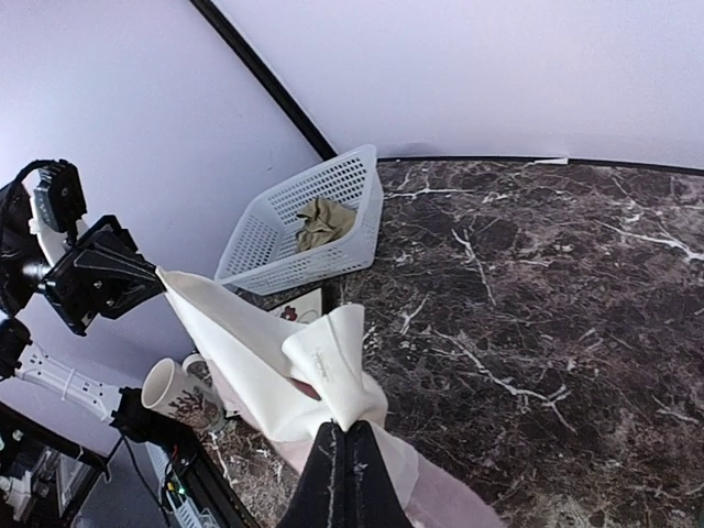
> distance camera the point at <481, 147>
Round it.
66 centimeters
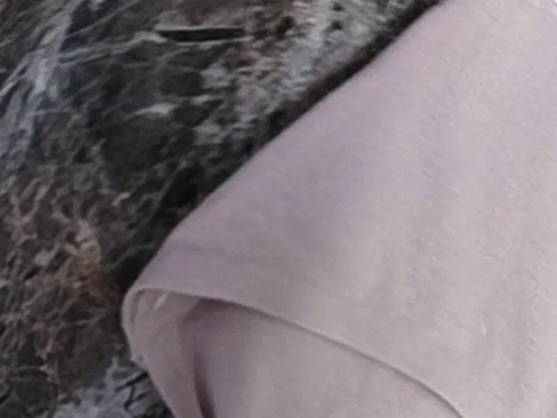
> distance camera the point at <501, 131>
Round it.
10 centimeters
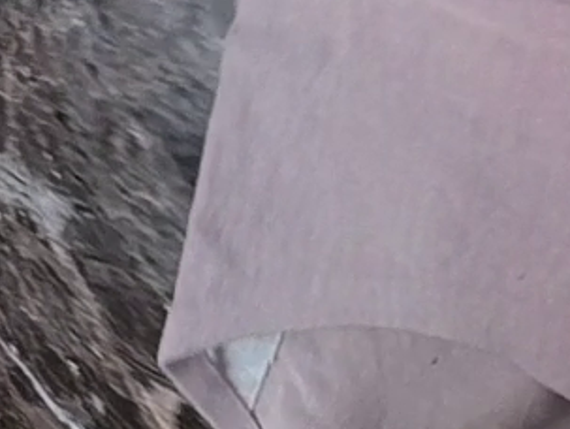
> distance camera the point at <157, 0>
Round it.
11 centimeters
